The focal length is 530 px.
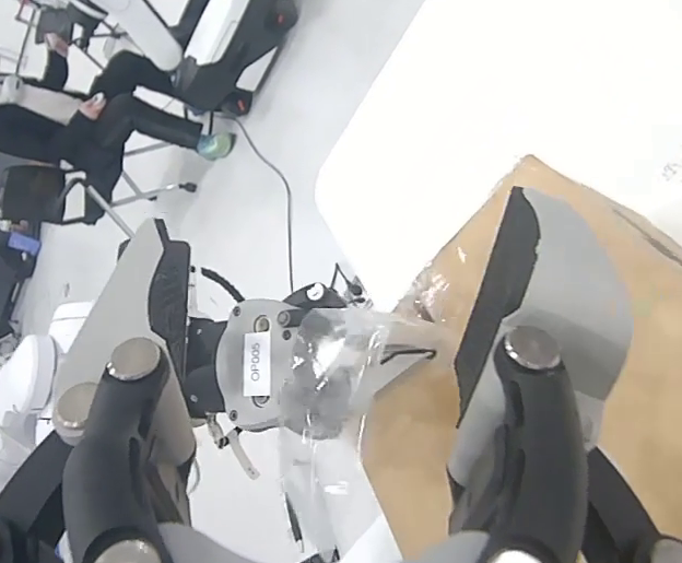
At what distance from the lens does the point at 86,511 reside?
6.9 cm

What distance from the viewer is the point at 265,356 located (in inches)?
11.63

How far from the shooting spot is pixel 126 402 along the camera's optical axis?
0.083 meters

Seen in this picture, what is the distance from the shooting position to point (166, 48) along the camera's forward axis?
78.76 inches

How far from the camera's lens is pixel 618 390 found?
252 mm

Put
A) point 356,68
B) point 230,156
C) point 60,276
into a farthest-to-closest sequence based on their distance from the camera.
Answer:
1. point 60,276
2. point 230,156
3. point 356,68

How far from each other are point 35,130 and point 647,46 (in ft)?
6.901

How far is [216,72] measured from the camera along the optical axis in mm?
1983

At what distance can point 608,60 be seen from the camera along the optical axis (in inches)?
17.38

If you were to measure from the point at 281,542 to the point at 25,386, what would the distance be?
1585 millimetres

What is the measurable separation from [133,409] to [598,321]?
0.259 ft

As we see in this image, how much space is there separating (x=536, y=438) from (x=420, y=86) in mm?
607

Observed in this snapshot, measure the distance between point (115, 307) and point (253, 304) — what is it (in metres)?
0.204

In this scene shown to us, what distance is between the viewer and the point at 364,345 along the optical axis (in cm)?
28.7

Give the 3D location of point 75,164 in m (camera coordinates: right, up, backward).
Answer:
(-1.097, 0.470, -2.075)

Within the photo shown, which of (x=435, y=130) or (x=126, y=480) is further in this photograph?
(x=435, y=130)

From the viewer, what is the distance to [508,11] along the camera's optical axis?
1.752 feet

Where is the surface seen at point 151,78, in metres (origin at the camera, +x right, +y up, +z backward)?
(-0.816, 0.849, -2.117)

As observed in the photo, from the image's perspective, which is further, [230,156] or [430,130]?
[230,156]

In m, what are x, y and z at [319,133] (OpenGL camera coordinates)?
(-0.092, 0.522, -1.837)

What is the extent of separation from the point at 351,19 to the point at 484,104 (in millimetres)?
1459

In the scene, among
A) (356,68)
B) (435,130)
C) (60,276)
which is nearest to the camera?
(435,130)

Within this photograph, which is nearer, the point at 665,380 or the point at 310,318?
the point at 665,380
